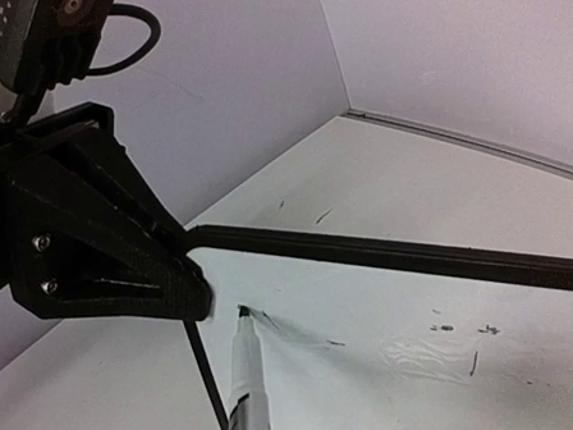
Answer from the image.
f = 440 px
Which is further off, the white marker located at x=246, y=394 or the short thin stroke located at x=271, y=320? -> Between the white marker located at x=246, y=394 and the short thin stroke located at x=271, y=320, the greater distance from the camera belongs to the short thin stroke.
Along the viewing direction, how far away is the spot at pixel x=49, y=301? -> Relative to the camera, the spot at pixel x=49, y=301 sits at a depth of 151 mm.
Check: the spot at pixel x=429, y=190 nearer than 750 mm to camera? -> yes
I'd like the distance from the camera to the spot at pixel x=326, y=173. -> From the lens, the spot at pixel x=326, y=173 is about 554 mm away.
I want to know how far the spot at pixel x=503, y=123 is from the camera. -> The depth of the spot at pixel x=503, y=123 is 500 mm.
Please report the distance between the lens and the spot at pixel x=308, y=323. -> Relative to the camera, the spot at pixel x=308, y=323 sits at a depth of 127 mm.
